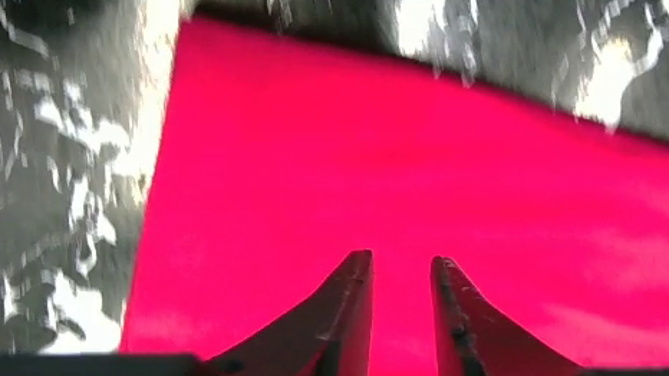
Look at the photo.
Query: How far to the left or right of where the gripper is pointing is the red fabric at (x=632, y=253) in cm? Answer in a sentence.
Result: The left-right offset of the red fabric with respect to the end effector is 9.1 cm to the right.
